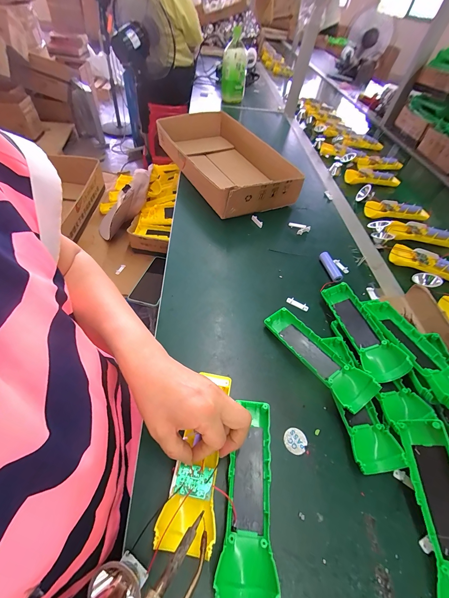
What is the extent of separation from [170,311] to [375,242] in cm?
46.6

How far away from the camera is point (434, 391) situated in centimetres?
28.2

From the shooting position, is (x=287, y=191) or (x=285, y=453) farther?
(x=287, y=191)

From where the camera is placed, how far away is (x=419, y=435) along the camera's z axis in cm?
28.2

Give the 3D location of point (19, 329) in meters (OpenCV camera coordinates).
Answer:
(-0.130, 0.020, 0.160)

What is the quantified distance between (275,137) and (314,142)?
169 millimetres

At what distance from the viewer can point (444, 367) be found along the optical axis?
307mm

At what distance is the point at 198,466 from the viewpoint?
0.822 ft

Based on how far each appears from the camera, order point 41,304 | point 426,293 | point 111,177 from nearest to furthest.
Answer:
1. point 41,304
2. point 426,293
3. point 111,177

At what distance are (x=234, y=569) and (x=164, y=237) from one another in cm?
61.3

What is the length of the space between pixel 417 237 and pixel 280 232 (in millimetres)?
312

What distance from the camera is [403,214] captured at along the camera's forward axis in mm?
632

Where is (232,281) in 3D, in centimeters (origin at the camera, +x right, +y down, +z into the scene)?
(1.4, -3.2, 45.2)

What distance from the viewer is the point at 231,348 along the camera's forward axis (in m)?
0.368

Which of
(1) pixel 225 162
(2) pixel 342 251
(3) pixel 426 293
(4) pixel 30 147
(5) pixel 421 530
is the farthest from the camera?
(1) pixel 225 162

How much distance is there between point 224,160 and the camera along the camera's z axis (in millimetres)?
745

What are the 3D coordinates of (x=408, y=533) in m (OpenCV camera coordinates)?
(0.185, 0.236, 0.253)

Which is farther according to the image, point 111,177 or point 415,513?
point 111,177

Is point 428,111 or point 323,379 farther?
point 428,111

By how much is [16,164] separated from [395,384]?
1.524 ft

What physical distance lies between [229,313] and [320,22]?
1118mm

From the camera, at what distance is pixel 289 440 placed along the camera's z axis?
0.973ft

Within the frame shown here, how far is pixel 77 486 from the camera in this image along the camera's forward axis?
0.546 ft
